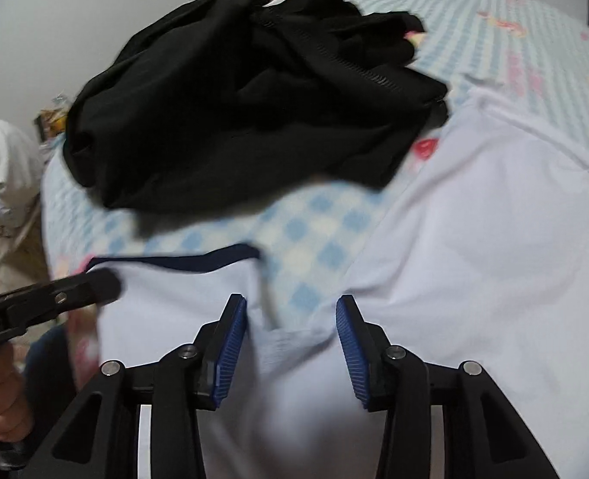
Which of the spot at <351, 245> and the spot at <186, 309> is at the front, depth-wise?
spot at <186, 309>
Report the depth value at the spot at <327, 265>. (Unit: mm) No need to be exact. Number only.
154
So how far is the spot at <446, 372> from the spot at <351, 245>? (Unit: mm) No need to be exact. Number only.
98
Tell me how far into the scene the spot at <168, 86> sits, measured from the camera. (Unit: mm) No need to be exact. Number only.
154
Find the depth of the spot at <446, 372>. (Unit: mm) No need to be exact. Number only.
70
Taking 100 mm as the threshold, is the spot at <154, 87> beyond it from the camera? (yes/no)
Yes
